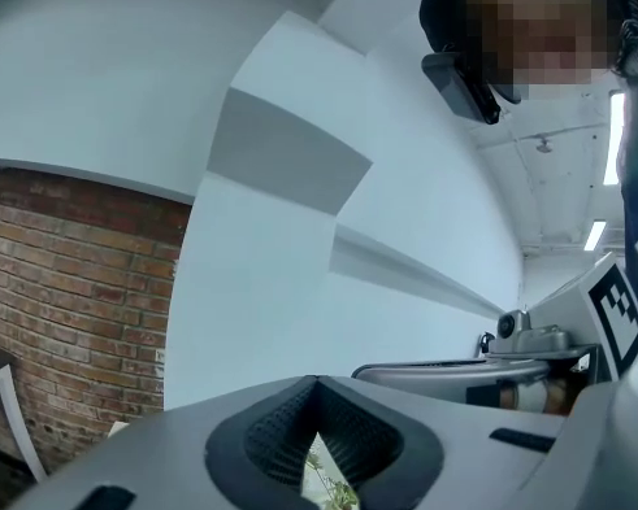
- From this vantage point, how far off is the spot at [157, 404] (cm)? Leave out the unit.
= 40.5
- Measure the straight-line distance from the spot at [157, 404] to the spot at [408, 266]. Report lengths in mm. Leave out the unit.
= 1185
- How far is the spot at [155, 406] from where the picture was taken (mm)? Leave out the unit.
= 399
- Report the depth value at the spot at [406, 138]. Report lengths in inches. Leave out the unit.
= 34.3
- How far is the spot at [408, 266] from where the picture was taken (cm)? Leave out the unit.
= 95.3
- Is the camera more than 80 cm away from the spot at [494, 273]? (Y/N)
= Y
